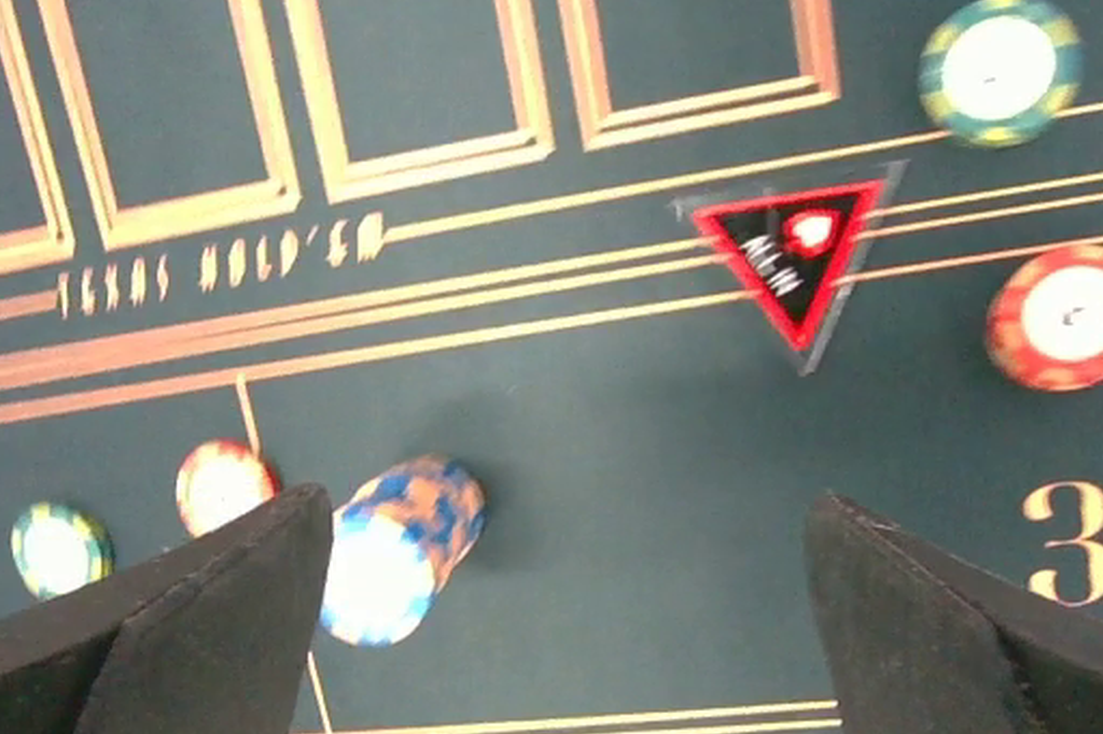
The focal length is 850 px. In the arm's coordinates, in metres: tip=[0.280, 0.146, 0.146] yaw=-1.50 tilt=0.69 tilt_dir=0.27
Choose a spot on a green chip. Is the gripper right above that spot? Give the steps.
Green chip: pixel (1004, 59)
Spot straight below the gripper: (643, 372)
Error right in the picture ≈ 0.104 m
Error up in the picture ≈ 0.096 m
Picture right, in the arm's axes = (cos(yaw), sin(yaw)) = (cos(-1.50), sin(-1.50)) = (0.071, -0.997)
Picture up, in the arm's axes = (-sin(yaw), cos(yaw)) = (0.997, 0.071)
Move = error right × picture right + error up × picture up = 0.104 × (0.071, -0.997) + 0.096 × (0.997, 0.071) = (0.103, -0.097) m
Target = tip + move = (0.280, 0.146) + (0.103, -0.097) = (0.383, 0.049) m
Distance to move = √(0.103² + (-0.097)²) = 0.141 m
Lined up (within 0.02 m)? 0.141 ≥ 0.02, so no
